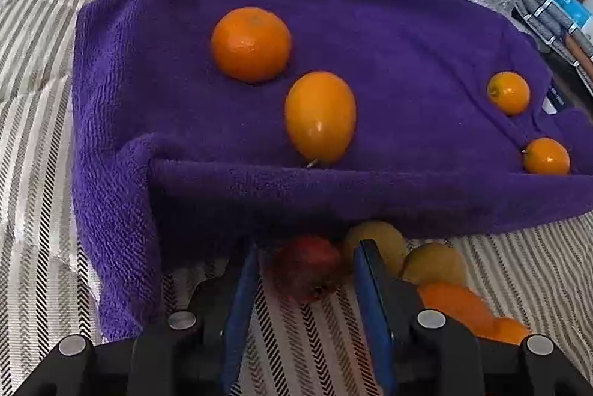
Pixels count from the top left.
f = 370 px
Give me the width of the round mandarin at (251,44), please. Report lengths in mm. -> approximately 39 millimetres
Say how far the round mandarin at (251,44) is from the small dark red fruit at (308,268). Report lengths in mm. -> approximately 102 millimetres
Depth reading at the round mandarin at (251,44) in mm? -> approximately 164 millimetres
